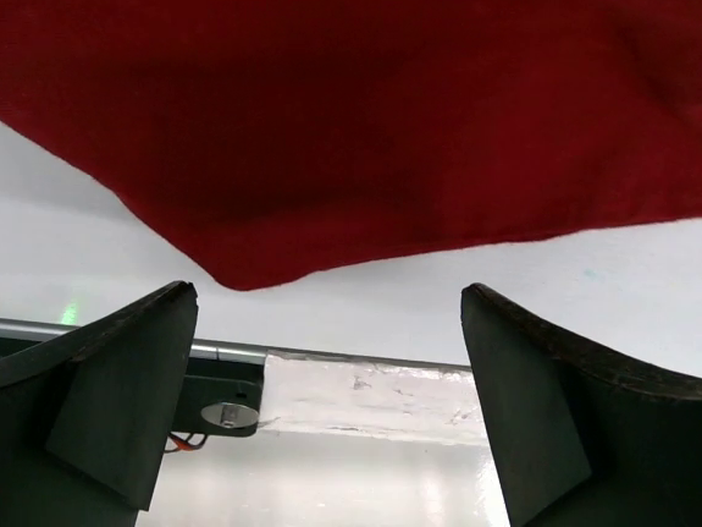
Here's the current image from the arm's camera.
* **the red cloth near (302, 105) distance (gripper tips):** 5.7 centimetres
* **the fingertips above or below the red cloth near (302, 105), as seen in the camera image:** below
